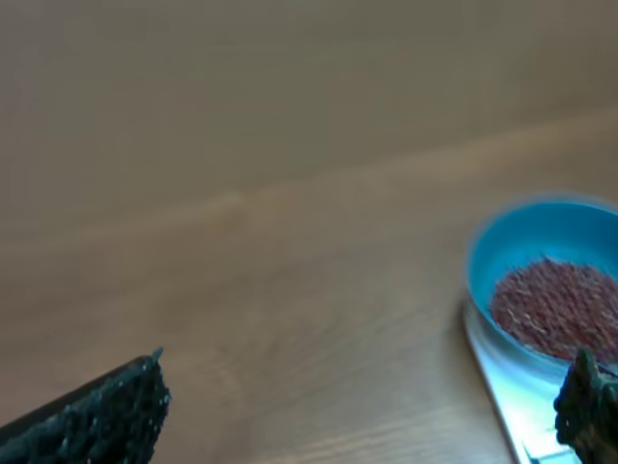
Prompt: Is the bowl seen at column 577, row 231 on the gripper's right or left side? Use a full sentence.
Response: In this image, the bowl seen at column 577, row 231 sits on the gripper's right.

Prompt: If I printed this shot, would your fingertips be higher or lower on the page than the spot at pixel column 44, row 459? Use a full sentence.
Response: The fingertips are higher in the shot.

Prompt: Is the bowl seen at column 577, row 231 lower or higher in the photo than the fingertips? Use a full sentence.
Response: The bowl seen at column 577, row 231 is higher in the photo.

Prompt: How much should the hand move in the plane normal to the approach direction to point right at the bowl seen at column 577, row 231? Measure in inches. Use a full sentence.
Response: Move the gripper 7.7 in to the right and 3.9 in down.

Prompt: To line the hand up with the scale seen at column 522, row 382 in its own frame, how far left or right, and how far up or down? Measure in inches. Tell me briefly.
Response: It's 5.1 in to the right and 7.9 in down.

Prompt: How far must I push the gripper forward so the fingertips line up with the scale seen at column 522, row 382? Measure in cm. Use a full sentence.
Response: Counting only the direction the gripper points, the scale seen at column 522, row 382 is ahead of the jaw tips by 19.5 cm.

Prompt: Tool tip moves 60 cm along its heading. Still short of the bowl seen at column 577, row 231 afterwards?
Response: Nope

